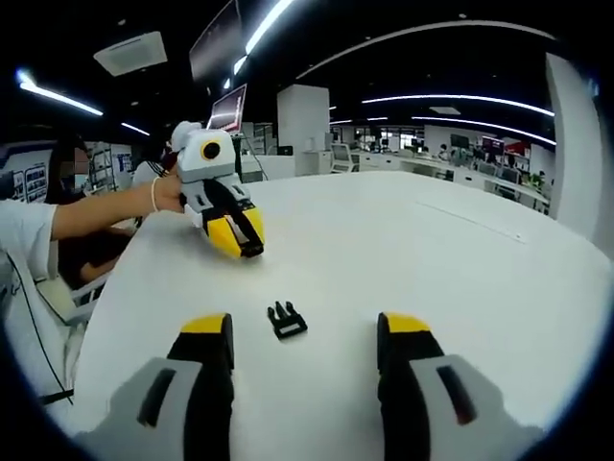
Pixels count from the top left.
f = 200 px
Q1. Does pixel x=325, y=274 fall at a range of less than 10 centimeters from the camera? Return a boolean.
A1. False

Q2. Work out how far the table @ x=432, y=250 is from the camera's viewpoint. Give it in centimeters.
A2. 23

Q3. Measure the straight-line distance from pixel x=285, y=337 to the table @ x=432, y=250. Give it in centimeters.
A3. 22

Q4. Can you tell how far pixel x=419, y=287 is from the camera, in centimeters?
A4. 17

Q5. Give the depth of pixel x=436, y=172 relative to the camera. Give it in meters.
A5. 2.32

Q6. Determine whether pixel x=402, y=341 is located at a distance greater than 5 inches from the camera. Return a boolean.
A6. False

